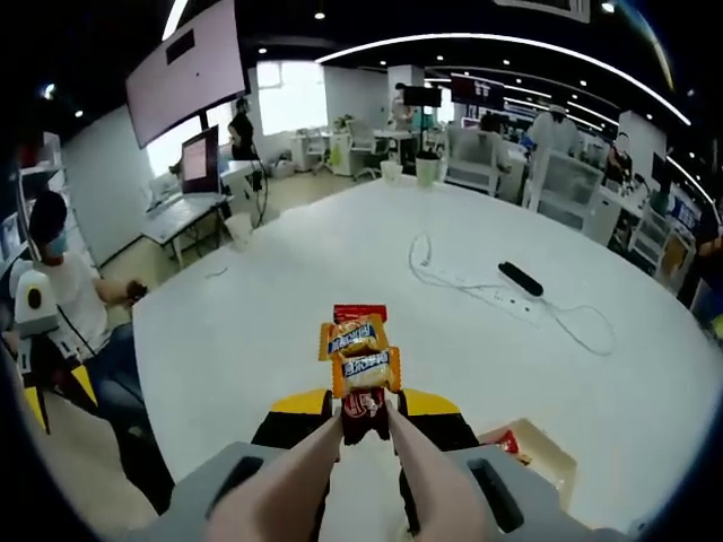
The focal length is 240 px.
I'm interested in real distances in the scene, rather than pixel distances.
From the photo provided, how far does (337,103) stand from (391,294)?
561.1 cm

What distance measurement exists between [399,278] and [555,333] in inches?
12.61

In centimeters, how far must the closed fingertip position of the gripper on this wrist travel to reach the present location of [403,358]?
20.3

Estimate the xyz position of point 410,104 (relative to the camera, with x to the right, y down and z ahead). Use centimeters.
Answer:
(68.2, -261.5, 283.9)

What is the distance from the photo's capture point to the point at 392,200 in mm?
778

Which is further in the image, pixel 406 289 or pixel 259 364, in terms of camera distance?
pixel 406 289

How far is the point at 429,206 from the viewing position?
0.732m

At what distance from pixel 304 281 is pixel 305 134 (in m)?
4.379

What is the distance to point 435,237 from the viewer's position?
569 mm

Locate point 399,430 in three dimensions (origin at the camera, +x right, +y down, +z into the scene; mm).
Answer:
(13, 57, 76)

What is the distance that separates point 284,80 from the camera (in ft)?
10.978

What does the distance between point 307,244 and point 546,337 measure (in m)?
0.549

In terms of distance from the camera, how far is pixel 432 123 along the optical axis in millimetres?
3027

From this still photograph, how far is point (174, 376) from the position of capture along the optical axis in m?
0.278

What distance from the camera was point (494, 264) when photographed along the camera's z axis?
1.566 feet

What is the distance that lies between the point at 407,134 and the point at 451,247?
135.29 inches

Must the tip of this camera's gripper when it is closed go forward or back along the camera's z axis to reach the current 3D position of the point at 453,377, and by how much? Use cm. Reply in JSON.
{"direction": "forward", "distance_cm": 15.9}

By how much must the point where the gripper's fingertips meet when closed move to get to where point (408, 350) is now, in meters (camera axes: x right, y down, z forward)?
(0.051, 0.048, 0.200)

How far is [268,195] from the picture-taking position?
3.224 m

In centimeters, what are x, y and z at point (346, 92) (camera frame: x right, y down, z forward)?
(-43.8, -433.0, 428.3)

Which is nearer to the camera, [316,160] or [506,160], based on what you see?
[506,160]

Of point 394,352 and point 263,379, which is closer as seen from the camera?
point 394,352

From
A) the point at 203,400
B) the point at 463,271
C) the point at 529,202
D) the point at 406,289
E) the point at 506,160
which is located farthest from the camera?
the point at 506,160

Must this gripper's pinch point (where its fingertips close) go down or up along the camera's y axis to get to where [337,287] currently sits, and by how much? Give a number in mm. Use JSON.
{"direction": "up", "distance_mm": 39}

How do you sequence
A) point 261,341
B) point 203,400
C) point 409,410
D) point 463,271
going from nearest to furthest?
point 409,410 → point 203,400 → point 261,341 → point 463,271

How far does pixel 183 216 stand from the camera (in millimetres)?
570

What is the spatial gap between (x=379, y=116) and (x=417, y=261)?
6090mm
